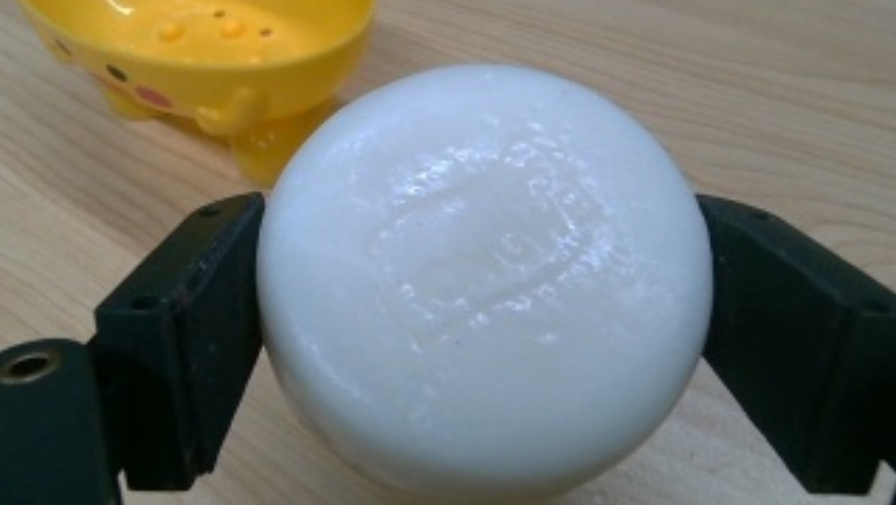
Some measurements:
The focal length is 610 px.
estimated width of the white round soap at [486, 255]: 6 centimeters.
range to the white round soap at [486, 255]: 8 centimeters.
